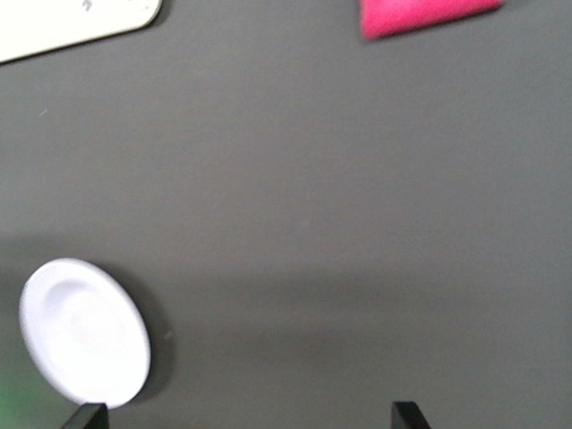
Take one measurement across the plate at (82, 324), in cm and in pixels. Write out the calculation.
Real span ≈ 21.7 cm
Opposite edges: (46, 263), (122, 403)
Span in the image = √((122 - 46)² + (403 - 263)²) = 159 px
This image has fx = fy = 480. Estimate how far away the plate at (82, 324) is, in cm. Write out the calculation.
Depth = focal length · real span / span in the image = 480 · 21.7 / 159 = 65.5 cm
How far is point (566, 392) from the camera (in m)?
0.47
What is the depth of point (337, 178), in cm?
50.1
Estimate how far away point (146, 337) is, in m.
0.66
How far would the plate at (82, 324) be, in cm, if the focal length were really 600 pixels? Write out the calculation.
Depth = focal length · real span / span in the image = 600 · 21.7 / 159 = 81.9 cm
